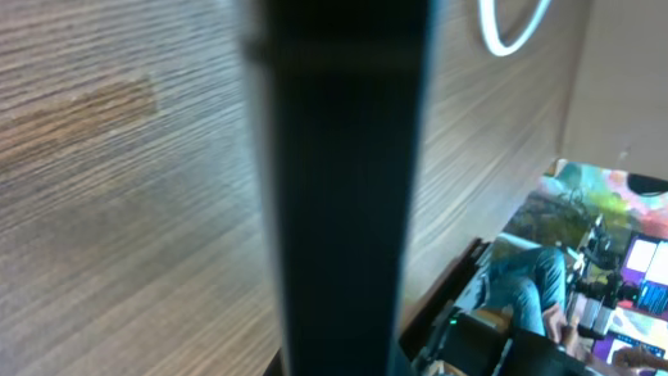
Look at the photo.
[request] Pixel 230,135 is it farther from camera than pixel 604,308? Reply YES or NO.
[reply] NO
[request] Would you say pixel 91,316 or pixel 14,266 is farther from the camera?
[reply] pixel 91,316
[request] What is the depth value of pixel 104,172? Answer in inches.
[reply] 6.8
